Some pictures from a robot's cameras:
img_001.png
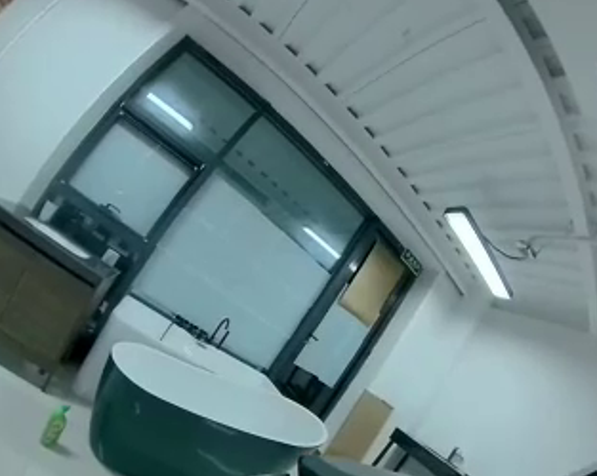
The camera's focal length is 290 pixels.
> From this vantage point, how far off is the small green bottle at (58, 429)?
80 cm
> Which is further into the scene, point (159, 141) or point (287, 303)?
point (287, 303)
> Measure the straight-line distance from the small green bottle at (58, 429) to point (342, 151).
274 cm
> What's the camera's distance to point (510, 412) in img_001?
209 cm
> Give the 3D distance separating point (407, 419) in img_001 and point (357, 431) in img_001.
62 cm
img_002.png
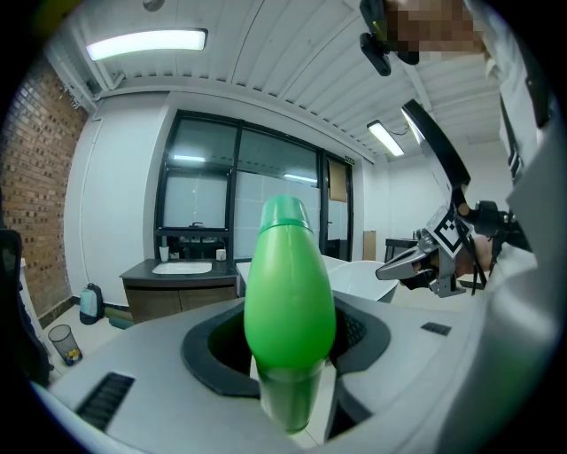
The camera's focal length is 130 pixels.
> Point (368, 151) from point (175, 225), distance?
378 cm
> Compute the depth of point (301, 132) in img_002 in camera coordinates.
192 cm
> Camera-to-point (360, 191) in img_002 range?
260 cm
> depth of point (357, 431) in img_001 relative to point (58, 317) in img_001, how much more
146 cm
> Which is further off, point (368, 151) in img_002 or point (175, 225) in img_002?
point (368, 151) in img_002
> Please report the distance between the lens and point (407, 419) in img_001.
271 cm
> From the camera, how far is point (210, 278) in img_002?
72 cm
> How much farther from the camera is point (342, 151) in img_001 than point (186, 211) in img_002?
122 cm
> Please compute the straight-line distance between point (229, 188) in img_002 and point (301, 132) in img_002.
146 cm
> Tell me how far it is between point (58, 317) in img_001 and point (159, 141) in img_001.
157 cm
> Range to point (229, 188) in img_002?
160 cm
